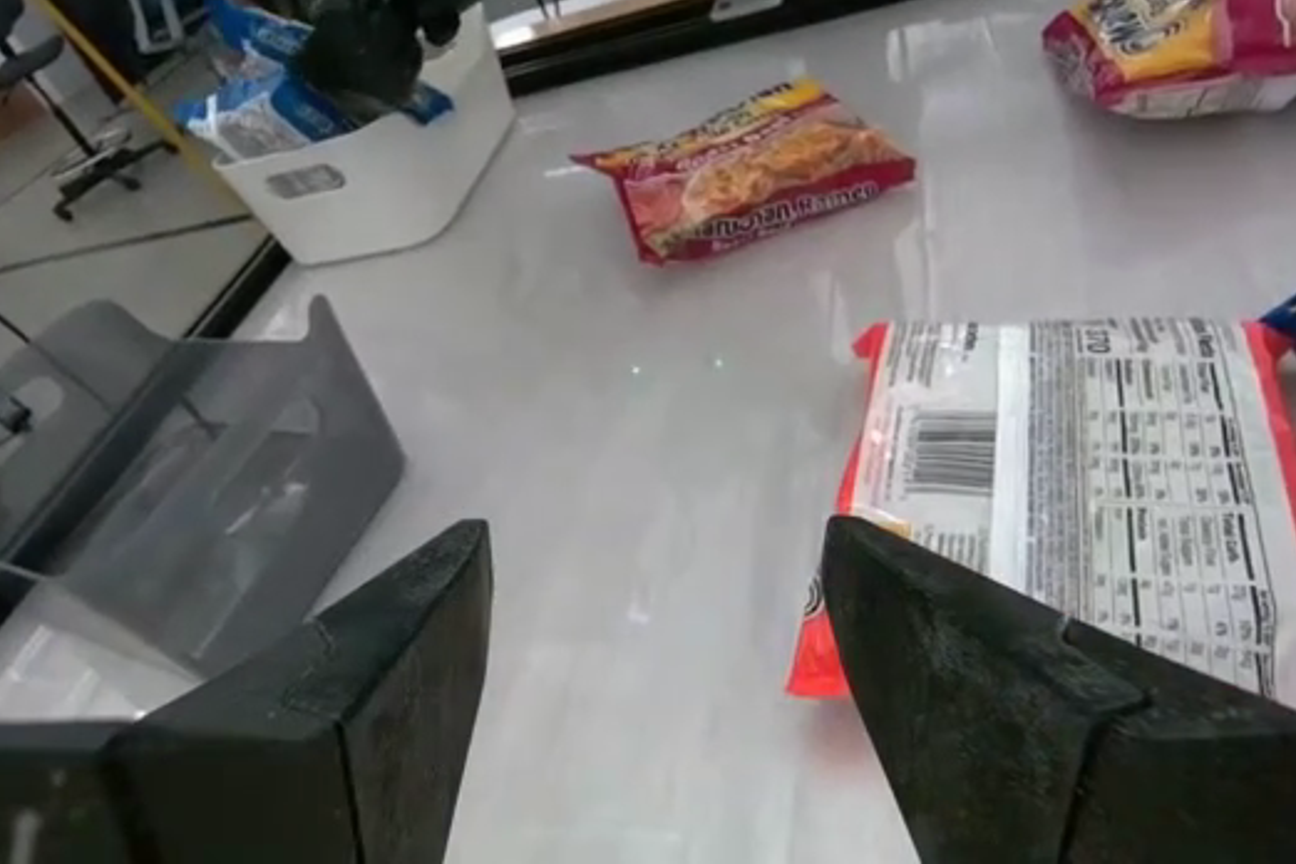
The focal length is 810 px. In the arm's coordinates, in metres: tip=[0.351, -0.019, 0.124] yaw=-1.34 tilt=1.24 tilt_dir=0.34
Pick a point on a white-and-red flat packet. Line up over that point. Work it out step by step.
White-and-red flat packet: pixel (1078, 507)
Where the gripper would land: below the image
Error right in the image ≈ 0.090 m
Error up in the image ≈ 0.069 m
Image right, in the arm's axes = (cos(yaw), sin(yaw)) = (cos(-1.34), sin(-1.34)) = (0.229, -0.973)
Image up, in the arm's axes = (-sin(yaw), cos(yaw)) = (0.973, 0.229)
Move = error right × image right + error up × image up = 0.090 × (0.229, -0.973) + 0.069 × (0.973, 0.229) = (0.088, -0.072) m
Target = tip + move = (0.351, -0.019) + (0.088, -0.072) = (0.439, -0.091) m
Distance to move = √(0.088² + (-0.072)²) = 0.114 m
Lined up to begin with (within 0.02 m)? 0.114 ≥ 0.02, so no
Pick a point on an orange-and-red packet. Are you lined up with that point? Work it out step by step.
Orange-and-red packet: pixel (751, 162)
Where the gripper would land: below the image
Error right in the image ≈ 0.044 m
Error up in the image ≈ 0.291 m
Image right, in the arm's axes = (cos(yaw), sin(yaw)) = (cos(-1.34), sin(-1.34)) = (0.229, -0.973)
Image up, in the arm's axes = (-sin(yaw), cos(yaw)) = (0.973, 0.229)
Move = error right × image right + error up × image up = 0.044 × (0.229, -0.973) + 0.291 × (0.973, 0.229) = (0.293, 0.024) m
Target = tip + move = (0.351, -0.019) + (0.293, 0.024) = (0.644, 0.005) m
Distance to move = √(0.293² + 0.024²) = 0.294 m
Lined up (within 0.02 m)? 0.294 ≥ 0.02, so no
